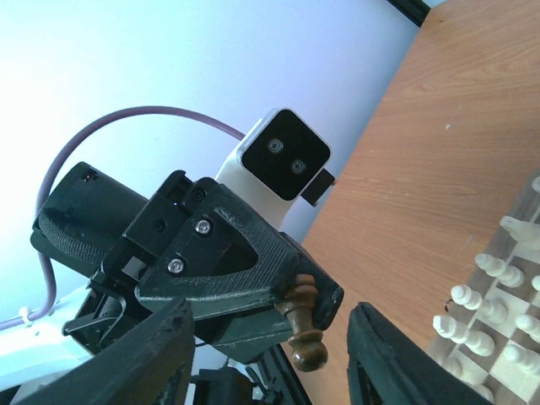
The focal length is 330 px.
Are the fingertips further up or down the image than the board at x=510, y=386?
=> Up
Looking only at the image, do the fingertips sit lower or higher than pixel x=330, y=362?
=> Higher
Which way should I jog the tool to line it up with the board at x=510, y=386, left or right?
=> Right
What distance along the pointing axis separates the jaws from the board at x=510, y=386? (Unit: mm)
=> 77 mm
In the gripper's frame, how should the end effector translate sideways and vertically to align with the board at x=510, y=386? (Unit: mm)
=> Right 168 mm, down 150 mm
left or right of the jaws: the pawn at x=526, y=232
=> Right
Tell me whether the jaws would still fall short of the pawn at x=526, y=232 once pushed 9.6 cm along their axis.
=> Yes
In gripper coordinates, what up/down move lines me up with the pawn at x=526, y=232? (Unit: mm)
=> Down 62 mm
